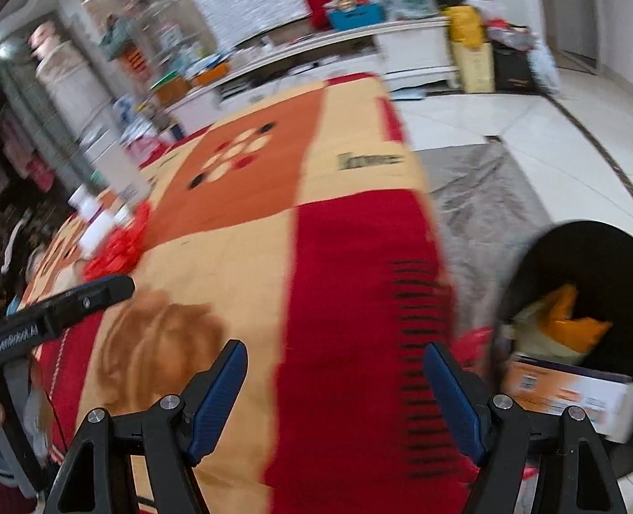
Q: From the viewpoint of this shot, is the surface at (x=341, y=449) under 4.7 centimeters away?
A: No
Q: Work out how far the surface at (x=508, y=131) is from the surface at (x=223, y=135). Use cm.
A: 120.0
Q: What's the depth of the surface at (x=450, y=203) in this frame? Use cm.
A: 82.7
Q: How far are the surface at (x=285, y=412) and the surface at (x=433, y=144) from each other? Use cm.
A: 118.6
